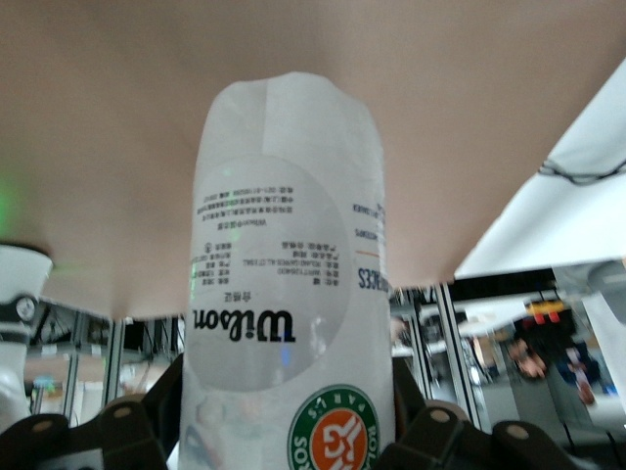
Input: Are the gripper fingertips closer than 90 mm to the white Wilson ball can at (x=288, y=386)?
Output: yes
